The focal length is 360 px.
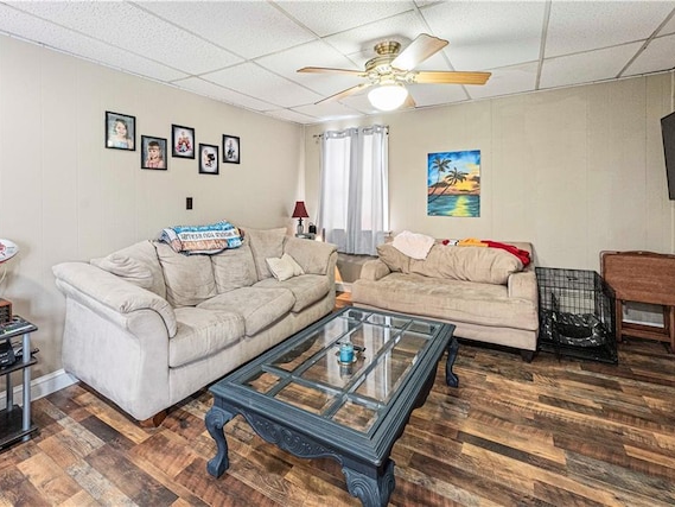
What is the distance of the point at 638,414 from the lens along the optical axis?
2.21 m

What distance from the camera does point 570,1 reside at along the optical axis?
203cm

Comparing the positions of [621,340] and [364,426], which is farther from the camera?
[621,340]

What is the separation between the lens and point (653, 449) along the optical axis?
6.26 ft

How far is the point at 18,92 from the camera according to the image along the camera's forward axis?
2.28 m

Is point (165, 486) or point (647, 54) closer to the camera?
point (165, 486)

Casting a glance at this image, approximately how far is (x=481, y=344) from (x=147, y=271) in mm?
2836

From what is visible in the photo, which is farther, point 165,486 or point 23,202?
point 23,202

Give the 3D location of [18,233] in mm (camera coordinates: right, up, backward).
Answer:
(-2078, 131, -2313)

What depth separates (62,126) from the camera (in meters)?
2.50

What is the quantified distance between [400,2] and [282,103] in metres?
2.19

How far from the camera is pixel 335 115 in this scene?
4567 millimetres

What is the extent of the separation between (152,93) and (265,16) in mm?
1539

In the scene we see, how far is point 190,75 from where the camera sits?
303 cm

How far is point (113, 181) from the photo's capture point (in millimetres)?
2841

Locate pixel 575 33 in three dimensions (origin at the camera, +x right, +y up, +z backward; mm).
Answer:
(1550, 1429, -2408)

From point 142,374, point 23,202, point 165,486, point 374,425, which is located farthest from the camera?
point 23,202

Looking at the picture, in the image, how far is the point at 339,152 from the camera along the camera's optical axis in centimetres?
487

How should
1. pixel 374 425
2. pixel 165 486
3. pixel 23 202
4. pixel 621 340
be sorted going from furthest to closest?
pixel 621 340, pixel 23 202, pixel 165 486, pixel 374 425

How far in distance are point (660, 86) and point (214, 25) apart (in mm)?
3740

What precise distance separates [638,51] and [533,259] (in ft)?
6.25

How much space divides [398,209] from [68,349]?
3.58m

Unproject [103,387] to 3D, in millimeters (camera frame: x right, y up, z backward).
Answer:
(-1434, -822, -2193)
